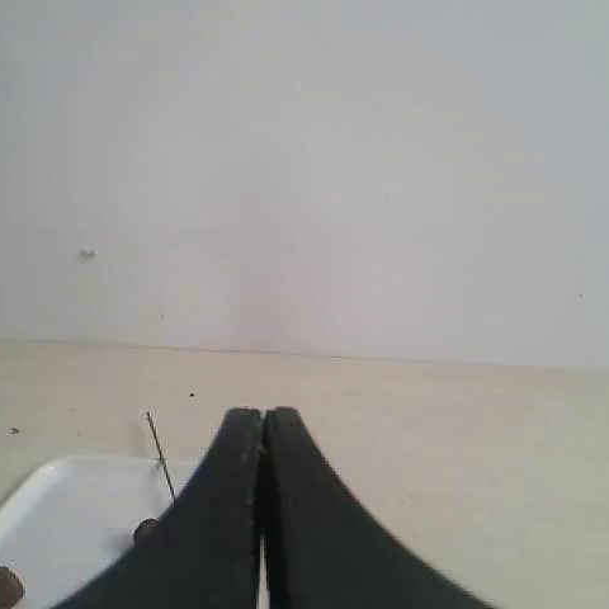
Operator: What is the remaining forward travel for the fingers to reach the tray located at (57, 508)? Tell me briefly.
Robot: Approximately 28.3cm.
Operator: What is the remaining forward travel for the fingers to reach the date located at (4, 586)? Tell me briefly.
Robot: Approximately 19.7cm.
Operator: To get the tool pointing straight at the date located at (4, 586), which way do I go and by how much? Tell me briefly.
Robot: 15.4cm left and 23.5cm down.
Operator: The tray located at (57, 508) is the target. How far do I shift sideways and vertically to align? Reply in plain English.
Robot: 14.8cm left and 24.9cm down to line up with the tray located at (57, 508).
